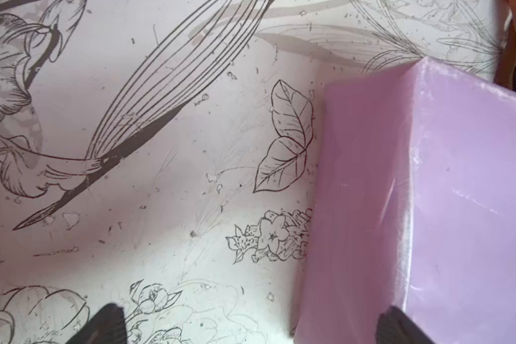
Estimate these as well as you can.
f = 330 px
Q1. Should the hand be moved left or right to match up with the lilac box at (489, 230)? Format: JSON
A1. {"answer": "right"}

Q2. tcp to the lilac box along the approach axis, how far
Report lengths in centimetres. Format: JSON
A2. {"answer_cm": 4.5}

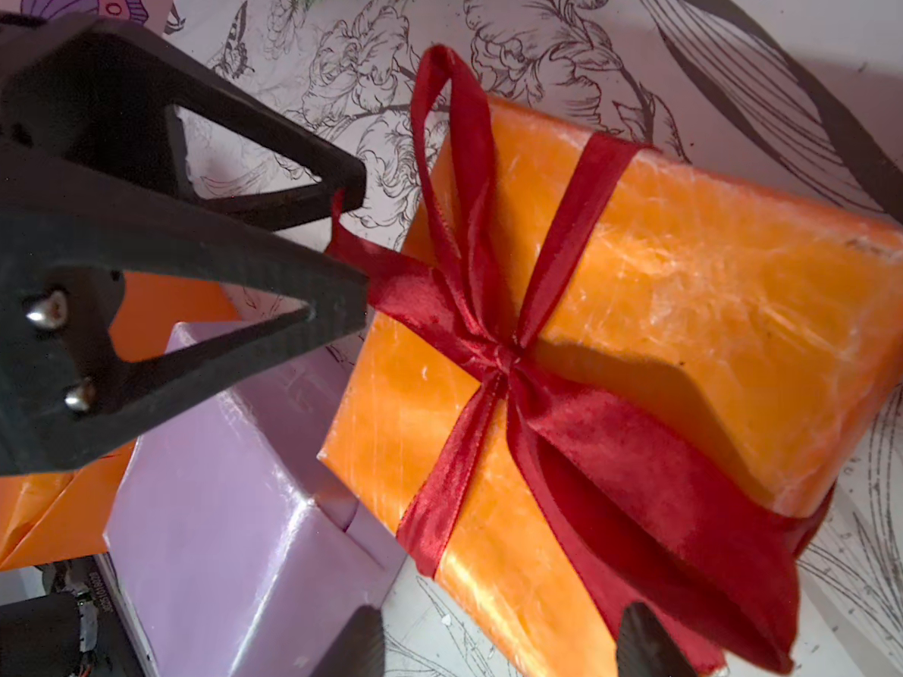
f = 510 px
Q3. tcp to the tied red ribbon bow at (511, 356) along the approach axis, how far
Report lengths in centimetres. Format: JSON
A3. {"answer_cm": 5.8}

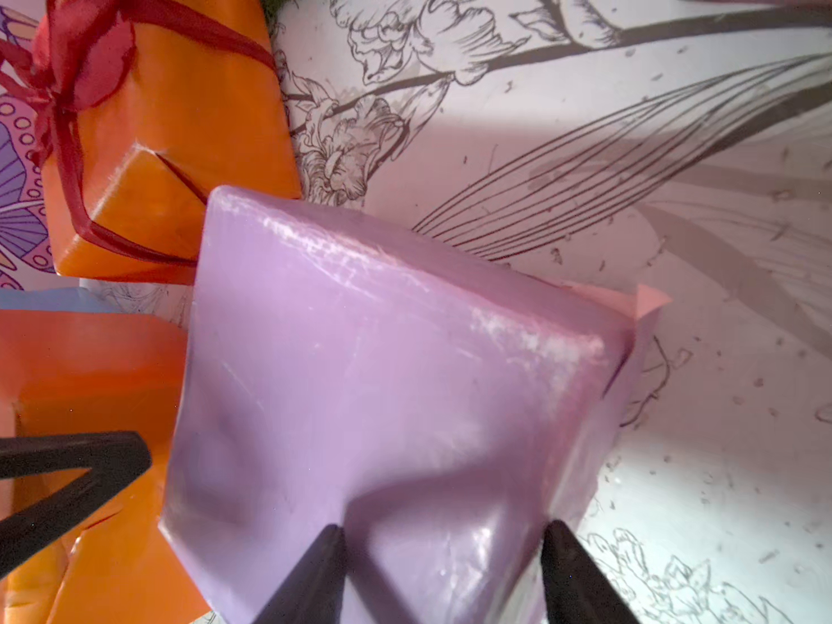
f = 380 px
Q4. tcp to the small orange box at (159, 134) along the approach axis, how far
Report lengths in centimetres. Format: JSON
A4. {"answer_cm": 11.4}

